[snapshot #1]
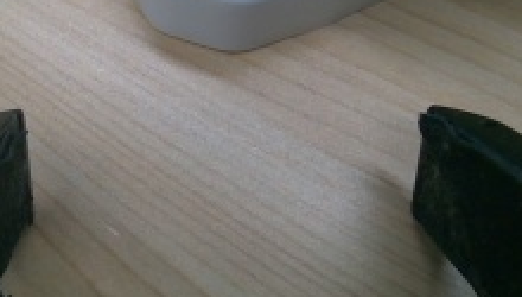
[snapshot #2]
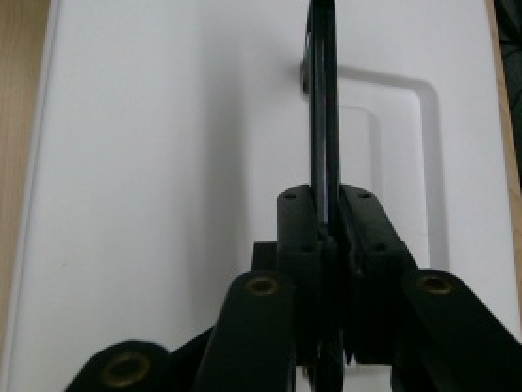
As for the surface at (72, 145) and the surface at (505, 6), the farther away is the surface at (505, 6).
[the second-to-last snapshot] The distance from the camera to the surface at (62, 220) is 100 millimeters.
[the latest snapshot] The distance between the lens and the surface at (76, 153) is 180 millimeters.
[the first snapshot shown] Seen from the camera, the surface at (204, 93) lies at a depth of 116 millimeters.
